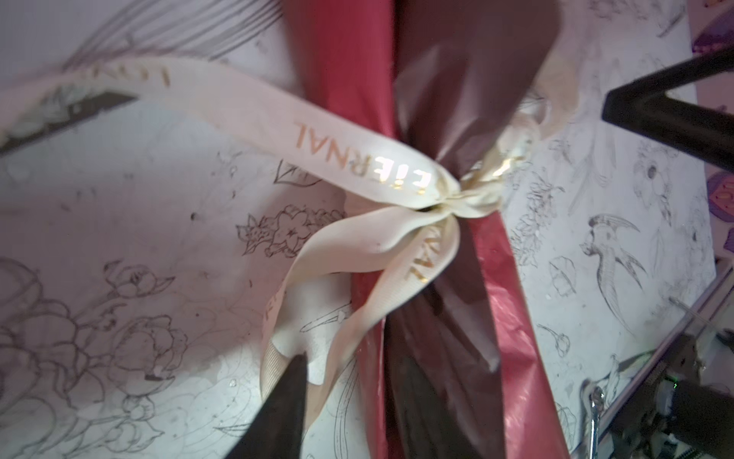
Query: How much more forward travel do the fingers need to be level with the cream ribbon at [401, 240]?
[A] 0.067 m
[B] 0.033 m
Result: B
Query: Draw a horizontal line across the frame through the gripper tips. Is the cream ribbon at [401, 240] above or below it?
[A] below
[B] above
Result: B
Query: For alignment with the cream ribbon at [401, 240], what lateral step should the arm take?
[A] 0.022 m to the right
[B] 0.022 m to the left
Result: A
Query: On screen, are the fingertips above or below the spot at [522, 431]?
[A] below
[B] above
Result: B
